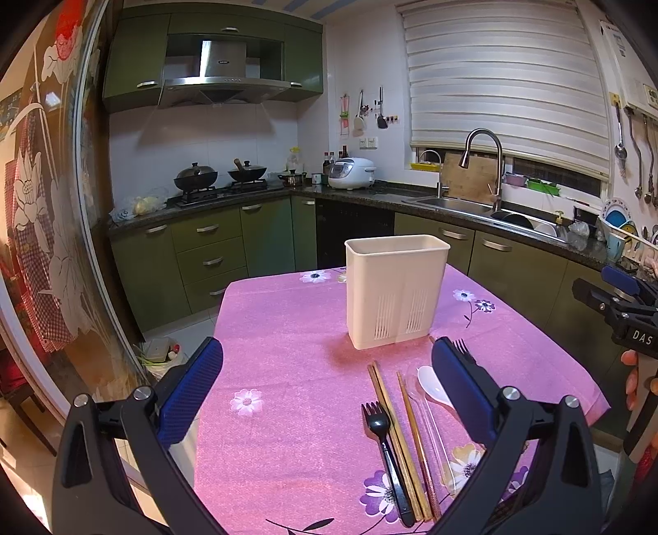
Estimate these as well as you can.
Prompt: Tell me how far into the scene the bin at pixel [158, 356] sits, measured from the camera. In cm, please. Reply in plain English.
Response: The bin at pixel [158, 356] appears at a camera distance of 100.5 cm.

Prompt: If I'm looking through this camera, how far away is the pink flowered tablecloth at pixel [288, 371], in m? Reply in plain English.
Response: The range from the camera to the pink flowered tablecloth at pixel [288, 371] is 0.337 m.

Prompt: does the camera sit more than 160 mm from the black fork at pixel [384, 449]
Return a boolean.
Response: true

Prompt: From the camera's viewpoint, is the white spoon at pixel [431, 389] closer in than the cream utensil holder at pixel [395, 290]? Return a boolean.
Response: true

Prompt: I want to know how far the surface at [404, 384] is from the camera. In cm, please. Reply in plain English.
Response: The depth of the surface at [404, 384] is 30.5 cm.

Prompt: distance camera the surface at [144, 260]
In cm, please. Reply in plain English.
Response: The surface at [144, 260] has a depth from the camera of 122.4 cm.

